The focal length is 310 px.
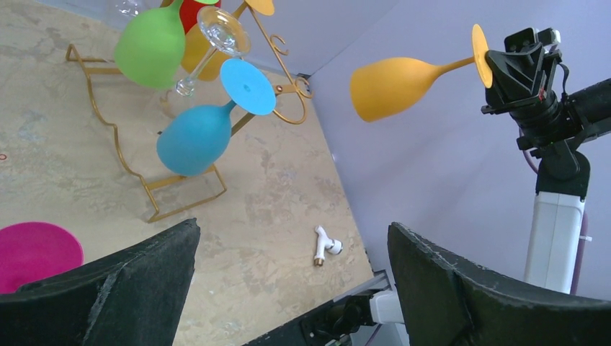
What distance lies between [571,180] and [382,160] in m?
0.564

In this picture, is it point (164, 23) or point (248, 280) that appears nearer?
point (164, 23)

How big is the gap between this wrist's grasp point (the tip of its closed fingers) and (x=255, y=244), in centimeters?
56.5

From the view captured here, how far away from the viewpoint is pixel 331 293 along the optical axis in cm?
78.8

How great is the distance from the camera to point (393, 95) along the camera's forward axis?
16.22 inches

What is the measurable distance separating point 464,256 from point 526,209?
0.631 ft

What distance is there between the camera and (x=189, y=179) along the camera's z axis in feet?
2.096

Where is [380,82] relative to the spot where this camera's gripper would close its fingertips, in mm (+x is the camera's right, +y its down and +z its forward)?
(102, -149, 266)

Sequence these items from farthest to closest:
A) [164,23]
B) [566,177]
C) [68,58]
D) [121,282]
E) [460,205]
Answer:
[460,205] → [68,58] → [566,177] → [164,23] → [121,282]

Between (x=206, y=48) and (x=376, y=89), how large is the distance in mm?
281

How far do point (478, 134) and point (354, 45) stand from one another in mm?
506

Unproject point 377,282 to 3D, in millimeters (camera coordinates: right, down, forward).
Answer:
(202, 324, 935)

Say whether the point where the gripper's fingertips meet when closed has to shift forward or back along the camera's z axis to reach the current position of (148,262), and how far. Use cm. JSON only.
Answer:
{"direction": "back", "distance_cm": 5.0}

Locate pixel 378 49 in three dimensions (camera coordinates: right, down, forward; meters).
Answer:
(0.217, -0.402, 0.982)

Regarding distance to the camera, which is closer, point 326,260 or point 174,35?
point 174,35

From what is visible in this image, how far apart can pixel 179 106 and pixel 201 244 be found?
0.315 meters

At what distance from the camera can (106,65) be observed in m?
0.609

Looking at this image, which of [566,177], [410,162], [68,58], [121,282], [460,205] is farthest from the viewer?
[410,162]

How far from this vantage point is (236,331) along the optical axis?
0.578 metres

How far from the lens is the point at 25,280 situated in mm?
368

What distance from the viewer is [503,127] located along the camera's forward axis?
2.462 feet

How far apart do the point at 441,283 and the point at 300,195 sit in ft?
2.517

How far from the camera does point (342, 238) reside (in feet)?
2.967

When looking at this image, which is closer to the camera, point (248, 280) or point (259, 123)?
point (248, 280)

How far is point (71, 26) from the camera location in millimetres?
595

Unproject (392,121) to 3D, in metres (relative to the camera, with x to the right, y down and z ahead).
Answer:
(0.252, -0.167, 0.950)

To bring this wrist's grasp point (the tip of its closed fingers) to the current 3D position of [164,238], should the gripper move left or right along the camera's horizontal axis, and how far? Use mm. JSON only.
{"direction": "left", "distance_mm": 45}
